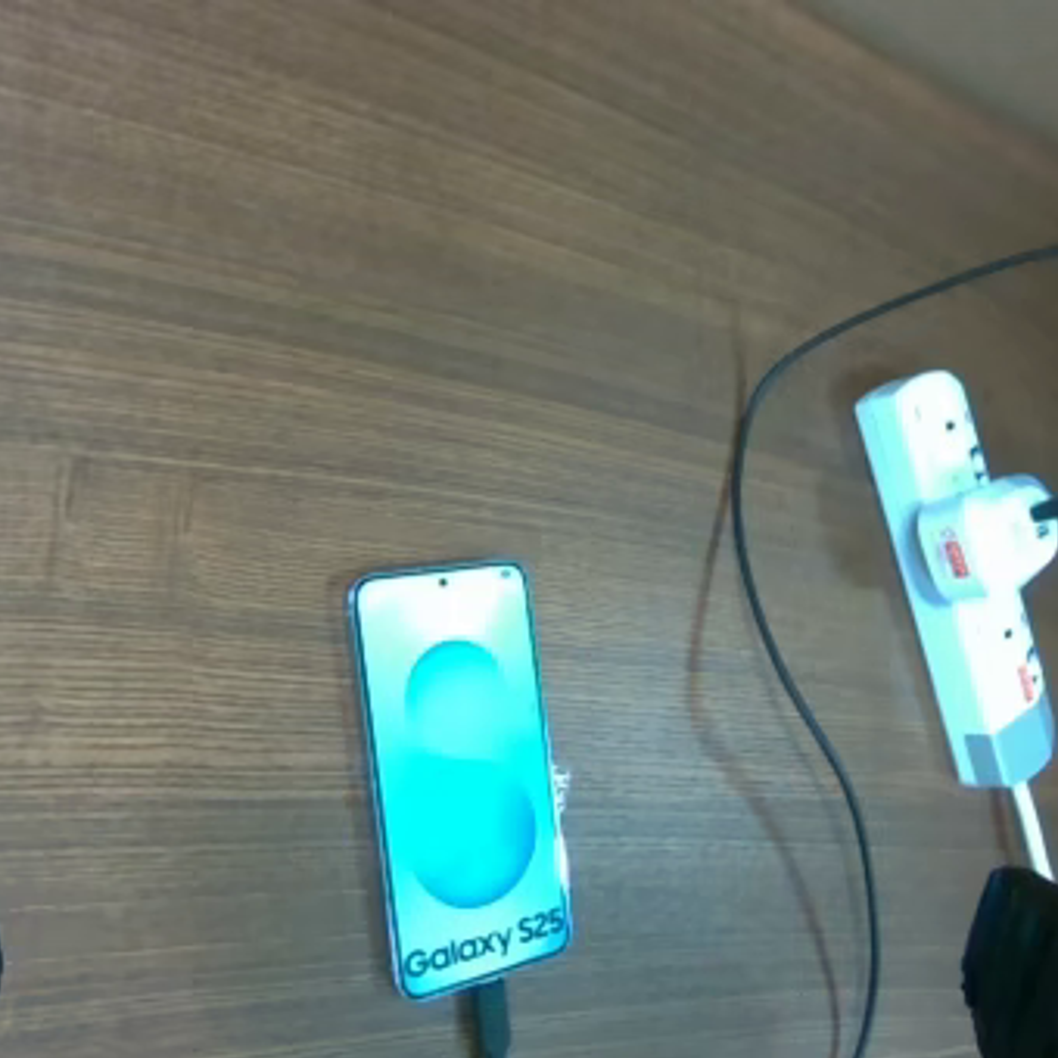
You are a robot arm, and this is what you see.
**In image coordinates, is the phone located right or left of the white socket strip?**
Left

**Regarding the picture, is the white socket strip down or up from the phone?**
Up

